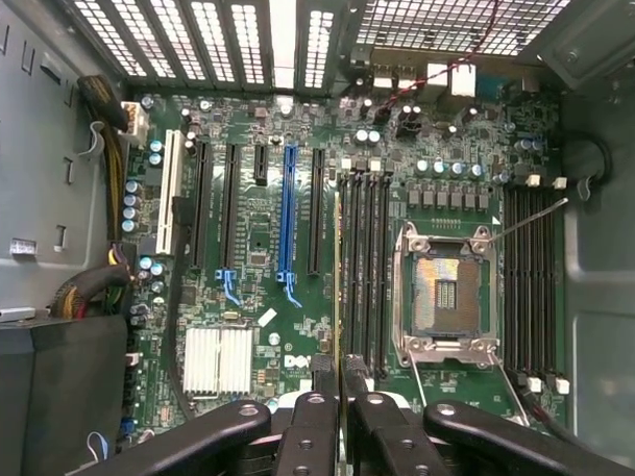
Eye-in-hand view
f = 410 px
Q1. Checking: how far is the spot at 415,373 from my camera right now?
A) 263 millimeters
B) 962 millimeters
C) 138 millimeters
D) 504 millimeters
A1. A

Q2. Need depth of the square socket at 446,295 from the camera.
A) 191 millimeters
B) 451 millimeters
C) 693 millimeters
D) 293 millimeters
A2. D

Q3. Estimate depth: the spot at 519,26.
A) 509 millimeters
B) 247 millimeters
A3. B

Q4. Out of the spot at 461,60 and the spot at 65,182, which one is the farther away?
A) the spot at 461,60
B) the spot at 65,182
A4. A

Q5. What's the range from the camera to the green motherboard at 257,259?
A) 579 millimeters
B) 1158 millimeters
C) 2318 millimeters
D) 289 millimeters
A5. D

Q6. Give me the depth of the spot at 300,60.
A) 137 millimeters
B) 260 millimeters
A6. B

